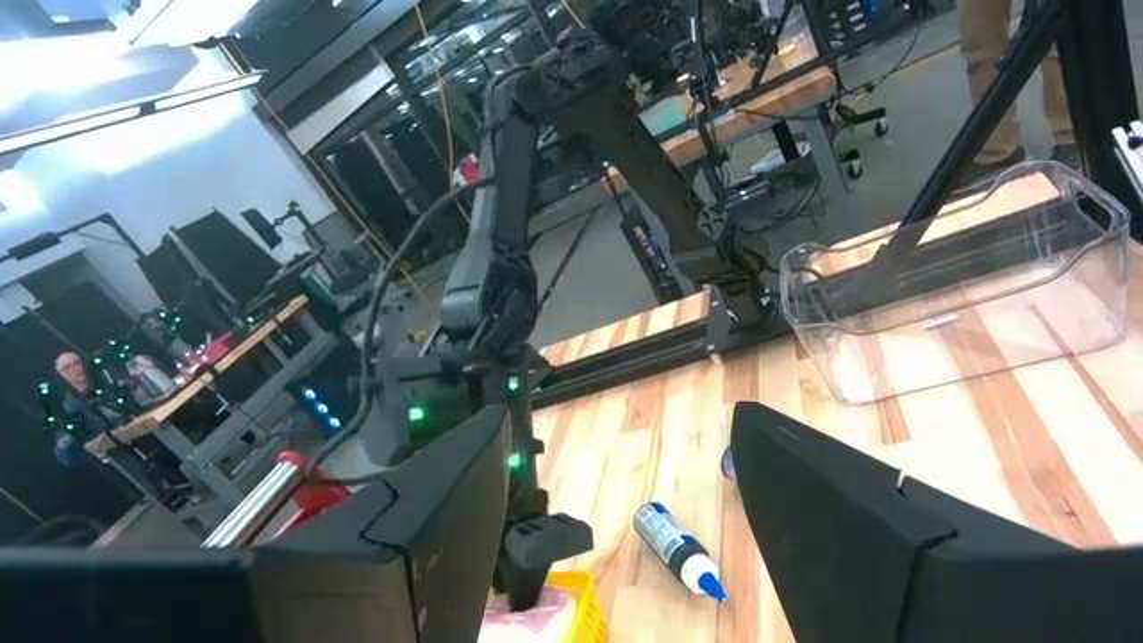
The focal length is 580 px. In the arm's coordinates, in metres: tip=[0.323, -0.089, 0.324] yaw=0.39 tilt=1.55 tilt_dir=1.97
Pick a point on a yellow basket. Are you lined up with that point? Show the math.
Yellow basket: pixel (577, 581)
Where the gripper would land if lowered straight down: below the picture
Gap right in the picture ≈ -0.151 m
Gap up in the picture ≈ 0.273 m
Picture right, in the arm's axes = (cos(yaw), sin(yaw)) = (cos(0.39), sin(0.39)) = (0.925, 0.380)
Picture up, in the arm's axes = (-sin(yaw), cos(yaw)) = (-0.380, 0.925)
Move = gap right * picture right + gap up * picture up = -0.151 * (0.925, 0.380) + 0.273 * (-0.380, 0.925) = (-0.243, 0.195) m
Target = tip + move = (0.323, -0.089) + (-0.243, 0.195) = (0.080, 0.106) m
Length of the move = sqrt((-0.243)^2 + 0.195^2) = 0.312 m
Lined up (within 0.02 m)? 0.312 >= 0.02, so no
